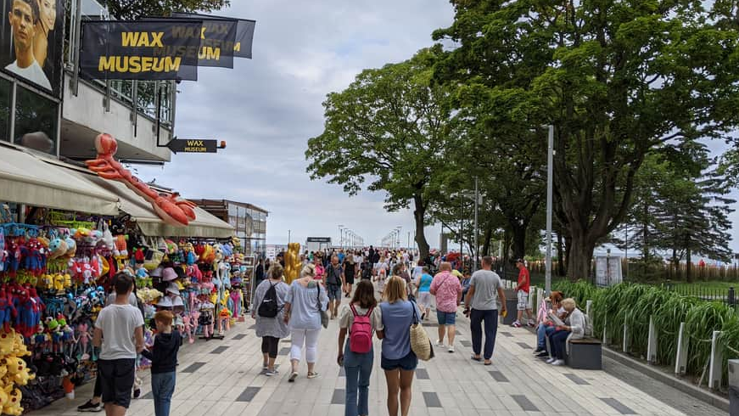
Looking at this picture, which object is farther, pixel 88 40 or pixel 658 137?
pixel 658 137

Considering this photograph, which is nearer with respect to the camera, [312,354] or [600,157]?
[312,354]

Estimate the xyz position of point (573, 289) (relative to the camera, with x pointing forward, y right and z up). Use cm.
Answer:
(1472, 495, -199)

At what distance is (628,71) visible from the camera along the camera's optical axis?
69.5 feet

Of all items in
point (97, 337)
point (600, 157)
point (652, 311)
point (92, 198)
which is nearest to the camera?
point (97, 337)

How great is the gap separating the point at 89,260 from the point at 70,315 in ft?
2.40

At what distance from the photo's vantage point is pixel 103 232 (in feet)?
26.6

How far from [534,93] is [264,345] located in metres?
15.7

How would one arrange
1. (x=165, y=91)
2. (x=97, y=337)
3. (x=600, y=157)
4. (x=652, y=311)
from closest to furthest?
(x=97, y=337) < (x=652, y=311) < (x=165, y=91) < (x=600, y=157)

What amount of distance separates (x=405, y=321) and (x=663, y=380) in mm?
5818

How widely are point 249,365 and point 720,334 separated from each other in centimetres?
730

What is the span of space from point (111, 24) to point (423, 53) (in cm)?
3185

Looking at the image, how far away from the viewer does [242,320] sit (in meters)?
16.3

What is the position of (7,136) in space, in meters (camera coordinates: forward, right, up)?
(10.30, -6.16, 1.22)

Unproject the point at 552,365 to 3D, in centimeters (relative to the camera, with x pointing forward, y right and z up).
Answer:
(1095, 331, -285)

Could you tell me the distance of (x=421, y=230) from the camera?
4294 centimetres

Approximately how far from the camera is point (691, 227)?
58.5 meters

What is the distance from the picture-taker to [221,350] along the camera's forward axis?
11785mm

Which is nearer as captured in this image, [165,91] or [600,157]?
[165,91]

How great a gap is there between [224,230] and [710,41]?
1713cm

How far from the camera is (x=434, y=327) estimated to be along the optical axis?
1598 centimetres

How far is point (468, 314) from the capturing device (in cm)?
1177

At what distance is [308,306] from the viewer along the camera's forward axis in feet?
30.1
